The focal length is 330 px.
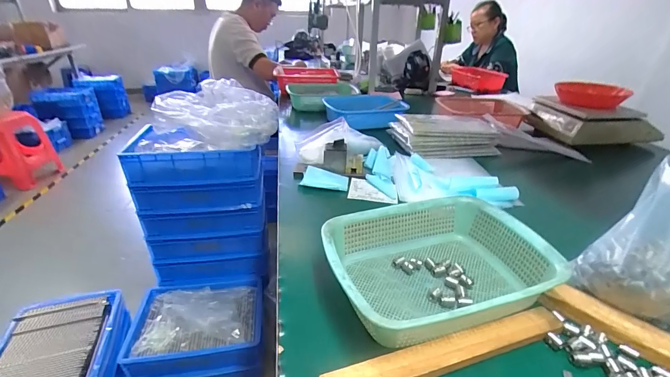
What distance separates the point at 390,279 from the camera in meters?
0.50

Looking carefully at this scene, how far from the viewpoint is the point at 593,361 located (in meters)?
0.39

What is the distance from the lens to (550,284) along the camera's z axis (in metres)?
0.40

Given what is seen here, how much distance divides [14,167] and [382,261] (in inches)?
100.22

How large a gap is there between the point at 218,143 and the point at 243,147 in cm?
8.3

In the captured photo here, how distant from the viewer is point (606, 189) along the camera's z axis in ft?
3.09

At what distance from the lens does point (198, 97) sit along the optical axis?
1247 millimetres

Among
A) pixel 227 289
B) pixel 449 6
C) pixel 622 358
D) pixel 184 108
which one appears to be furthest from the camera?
pixel 449 6

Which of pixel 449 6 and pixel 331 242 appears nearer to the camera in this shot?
pixel 331 242

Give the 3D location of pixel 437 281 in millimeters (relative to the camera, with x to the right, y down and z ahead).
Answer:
(157, 143, 505)

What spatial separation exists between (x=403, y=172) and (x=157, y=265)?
0.91 meters

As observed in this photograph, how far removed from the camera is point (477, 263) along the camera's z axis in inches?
21.17

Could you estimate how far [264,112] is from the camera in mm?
1148

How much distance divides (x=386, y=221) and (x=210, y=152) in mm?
688

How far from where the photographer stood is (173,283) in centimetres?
119.3

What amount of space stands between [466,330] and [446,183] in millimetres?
377

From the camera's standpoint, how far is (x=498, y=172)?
3.225 feet

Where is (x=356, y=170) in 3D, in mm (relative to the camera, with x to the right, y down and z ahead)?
(52, -44, 818)

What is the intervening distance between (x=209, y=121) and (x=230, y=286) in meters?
0.61

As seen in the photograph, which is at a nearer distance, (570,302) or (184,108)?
(570,302)

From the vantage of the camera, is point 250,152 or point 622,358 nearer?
point 622,358

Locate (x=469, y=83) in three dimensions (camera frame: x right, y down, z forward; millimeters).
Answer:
(697, -547, 1733)

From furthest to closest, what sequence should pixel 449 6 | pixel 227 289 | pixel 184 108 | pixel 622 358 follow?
pixel 449 6
pixel 227 289
pixel 184 108
pixel 622 358
